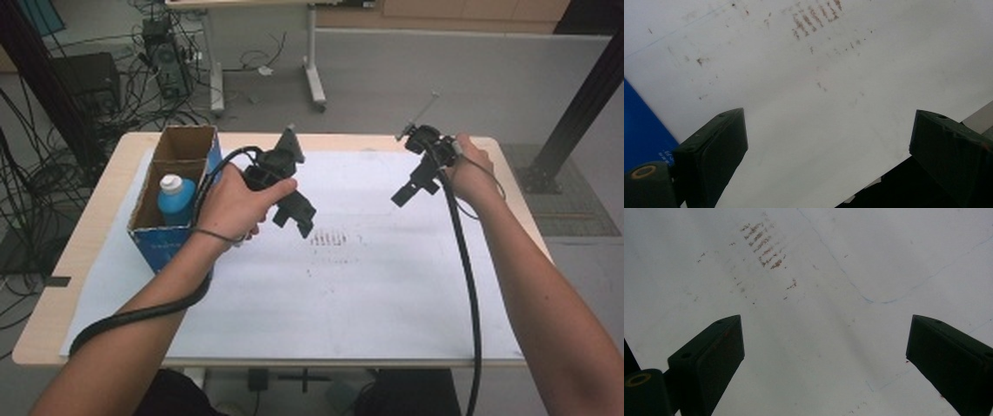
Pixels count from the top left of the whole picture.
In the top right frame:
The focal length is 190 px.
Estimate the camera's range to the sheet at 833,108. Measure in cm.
around 25.1 cm
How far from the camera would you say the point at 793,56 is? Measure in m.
around 0.235 m
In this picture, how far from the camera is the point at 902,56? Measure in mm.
around 259 mm
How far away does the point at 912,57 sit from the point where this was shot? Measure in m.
around 0.261 m
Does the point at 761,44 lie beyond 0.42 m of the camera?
no
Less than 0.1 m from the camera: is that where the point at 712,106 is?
no
